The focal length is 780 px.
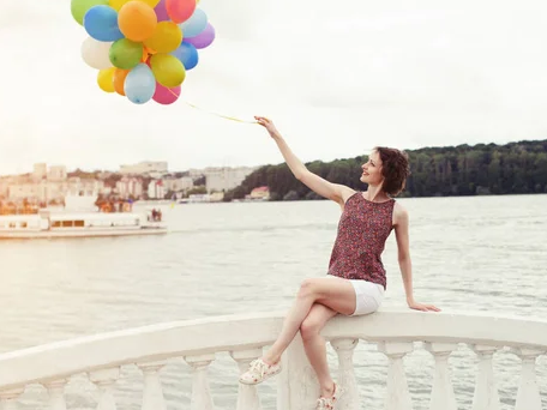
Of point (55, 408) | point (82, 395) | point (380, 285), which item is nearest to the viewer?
point (55, 408)

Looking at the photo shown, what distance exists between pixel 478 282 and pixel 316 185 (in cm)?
4163

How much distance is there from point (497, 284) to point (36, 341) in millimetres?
24509

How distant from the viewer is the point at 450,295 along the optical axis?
1522 inches

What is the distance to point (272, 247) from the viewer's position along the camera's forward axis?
7245 centimetres

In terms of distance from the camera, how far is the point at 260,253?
68.2 meters

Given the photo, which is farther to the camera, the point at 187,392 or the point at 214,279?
the point at 214,279

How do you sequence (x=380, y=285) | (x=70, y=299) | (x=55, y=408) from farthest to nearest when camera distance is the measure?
(x=70, y=299) → (x=380, y=285) → (x=55, y=408)

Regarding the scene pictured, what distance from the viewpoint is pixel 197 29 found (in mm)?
4324

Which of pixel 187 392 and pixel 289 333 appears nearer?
pixel 289 333

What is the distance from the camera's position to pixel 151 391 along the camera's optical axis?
10.4ft

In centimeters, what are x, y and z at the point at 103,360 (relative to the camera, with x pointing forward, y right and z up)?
(309, -67, -62)

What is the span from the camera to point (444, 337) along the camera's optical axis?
11.2 feet

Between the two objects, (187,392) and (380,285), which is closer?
(380,285)

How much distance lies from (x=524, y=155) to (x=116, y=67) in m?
74.5

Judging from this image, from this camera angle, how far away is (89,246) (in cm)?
7312

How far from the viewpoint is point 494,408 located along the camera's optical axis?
3.41 metres

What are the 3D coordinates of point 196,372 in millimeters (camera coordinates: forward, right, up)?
(3231, -321, -695)

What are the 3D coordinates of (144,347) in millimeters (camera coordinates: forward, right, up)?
(3131, -518, -571)

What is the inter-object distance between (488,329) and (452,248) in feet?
201

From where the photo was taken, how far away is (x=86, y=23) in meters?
3.88

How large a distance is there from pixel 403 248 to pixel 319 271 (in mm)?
48552

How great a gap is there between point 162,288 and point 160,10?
45857 mm
